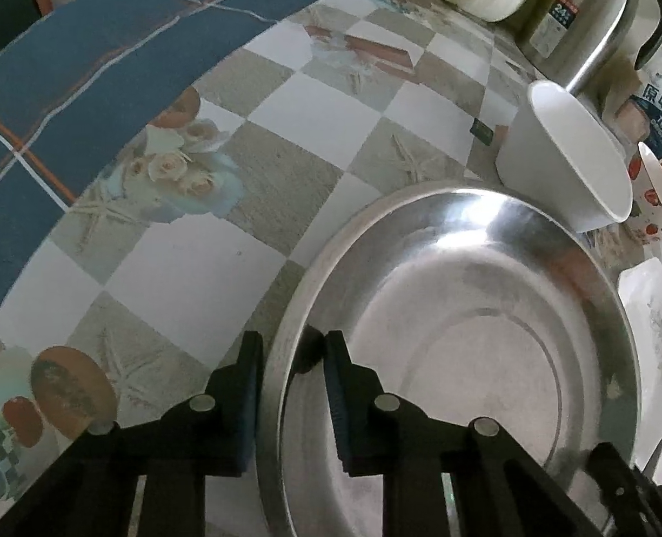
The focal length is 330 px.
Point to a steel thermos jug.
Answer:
[583,9]

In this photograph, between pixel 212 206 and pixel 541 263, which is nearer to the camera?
pixel 212 206

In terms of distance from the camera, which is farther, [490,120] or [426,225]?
[490,120]

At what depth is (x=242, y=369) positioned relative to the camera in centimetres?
9.3

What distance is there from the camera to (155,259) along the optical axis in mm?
141

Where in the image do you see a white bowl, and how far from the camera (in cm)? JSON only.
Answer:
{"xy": [561, 154], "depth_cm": 14.9}

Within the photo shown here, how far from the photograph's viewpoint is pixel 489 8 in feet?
0.975

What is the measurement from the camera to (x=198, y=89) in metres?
0.180

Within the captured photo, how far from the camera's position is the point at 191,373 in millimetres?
129

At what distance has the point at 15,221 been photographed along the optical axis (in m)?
0.125

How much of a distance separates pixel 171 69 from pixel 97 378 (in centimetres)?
20.4

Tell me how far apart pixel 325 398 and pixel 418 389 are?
0.149 ft

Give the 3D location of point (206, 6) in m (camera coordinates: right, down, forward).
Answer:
(-0.107, -0.244, 0.219)

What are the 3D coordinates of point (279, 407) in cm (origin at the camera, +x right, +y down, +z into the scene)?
(-1.5, 4.4, 9.8)

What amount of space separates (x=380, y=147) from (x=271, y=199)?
7.9 centimetres

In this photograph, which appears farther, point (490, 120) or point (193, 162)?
point (490, 120)

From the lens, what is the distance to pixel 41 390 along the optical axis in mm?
104

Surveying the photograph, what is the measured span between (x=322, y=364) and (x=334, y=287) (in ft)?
0.104

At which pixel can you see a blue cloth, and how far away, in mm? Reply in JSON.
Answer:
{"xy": [74, 90], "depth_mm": 161}

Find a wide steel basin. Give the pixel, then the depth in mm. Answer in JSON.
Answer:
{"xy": [453, 317], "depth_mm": 159}

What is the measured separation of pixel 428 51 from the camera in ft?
0.838
